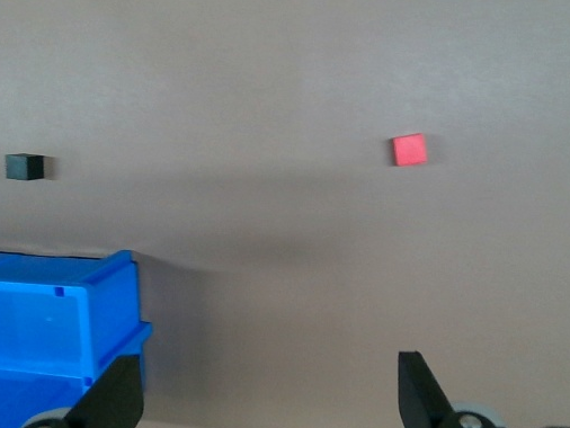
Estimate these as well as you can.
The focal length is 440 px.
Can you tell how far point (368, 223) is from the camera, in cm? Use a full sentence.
The depth of point (368, 223) is 59.0 cm.
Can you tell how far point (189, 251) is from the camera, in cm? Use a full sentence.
The depth of point (189, 251) is 65.0 cm.
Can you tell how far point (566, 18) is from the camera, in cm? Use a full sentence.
The depth of point (566, 18) is 49.3 cm.
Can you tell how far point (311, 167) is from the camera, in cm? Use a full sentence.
The depth of point (311, 167) is 59.0 cm.
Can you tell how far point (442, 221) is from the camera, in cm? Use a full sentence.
The depth of point (442, 221) is 56.9 cm.
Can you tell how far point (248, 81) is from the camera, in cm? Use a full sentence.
The depth of point (248, 81) is 58.3 cm.
